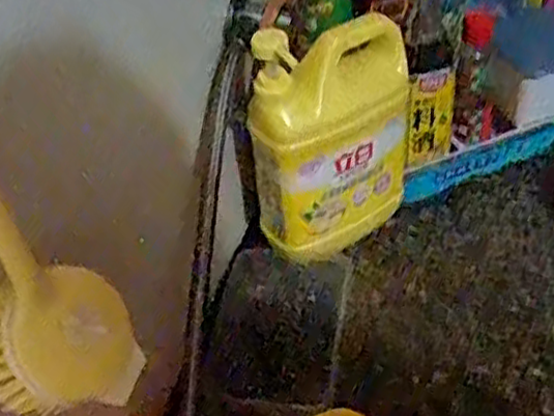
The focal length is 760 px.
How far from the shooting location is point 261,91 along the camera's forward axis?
62.6 cm

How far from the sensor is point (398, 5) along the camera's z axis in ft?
2.454

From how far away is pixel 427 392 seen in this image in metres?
0.656

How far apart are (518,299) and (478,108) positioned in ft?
0.740

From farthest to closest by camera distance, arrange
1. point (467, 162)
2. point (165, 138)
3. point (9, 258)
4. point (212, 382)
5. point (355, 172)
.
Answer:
point (467, 162), point (355, 172), point (212, 382), point (165, 138), point (9, 258)

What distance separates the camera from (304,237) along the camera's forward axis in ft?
2.343

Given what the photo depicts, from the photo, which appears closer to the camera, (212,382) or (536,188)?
(212,382)

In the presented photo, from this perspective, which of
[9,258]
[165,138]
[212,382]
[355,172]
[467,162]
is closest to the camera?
[9,258]

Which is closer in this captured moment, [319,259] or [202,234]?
[202,234]

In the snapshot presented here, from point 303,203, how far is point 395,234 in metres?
0.149

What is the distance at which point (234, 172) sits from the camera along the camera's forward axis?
2.402 feet

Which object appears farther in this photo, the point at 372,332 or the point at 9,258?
the point at 372,332

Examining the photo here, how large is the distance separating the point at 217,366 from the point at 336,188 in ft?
0.640

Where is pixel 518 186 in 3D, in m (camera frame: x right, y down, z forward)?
(0.280, -0.025, 0.874)

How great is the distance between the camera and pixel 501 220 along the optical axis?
2.577ft

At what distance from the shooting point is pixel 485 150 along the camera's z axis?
0.833 m

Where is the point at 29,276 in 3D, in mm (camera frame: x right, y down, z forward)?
(-110, 31, 341)

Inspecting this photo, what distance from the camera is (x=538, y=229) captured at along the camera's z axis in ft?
2.541

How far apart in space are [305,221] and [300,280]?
56mm

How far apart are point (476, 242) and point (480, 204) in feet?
0.131

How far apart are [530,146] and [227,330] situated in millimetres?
410

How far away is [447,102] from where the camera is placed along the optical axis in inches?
30.05

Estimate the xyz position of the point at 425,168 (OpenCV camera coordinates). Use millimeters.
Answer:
(160, -42, 815)
